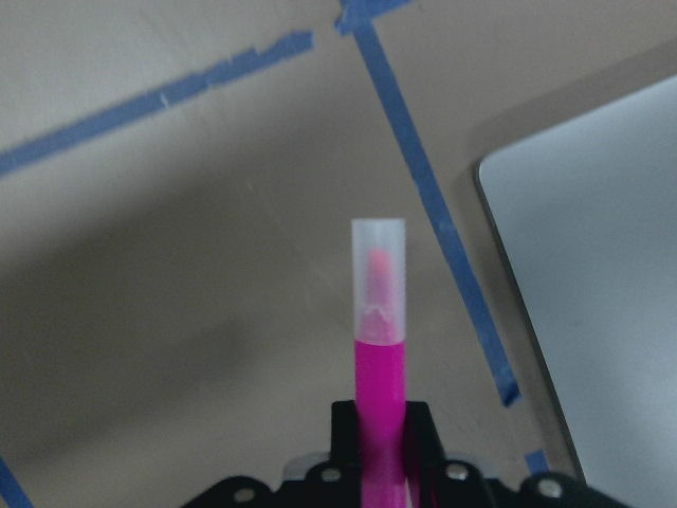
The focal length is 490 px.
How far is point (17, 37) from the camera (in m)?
0.204
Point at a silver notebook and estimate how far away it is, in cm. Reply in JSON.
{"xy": [603, 275], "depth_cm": 23.4}
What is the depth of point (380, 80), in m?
0.220
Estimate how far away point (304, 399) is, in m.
0.241
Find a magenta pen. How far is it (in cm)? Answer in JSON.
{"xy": [380, 355], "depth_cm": 14.0}
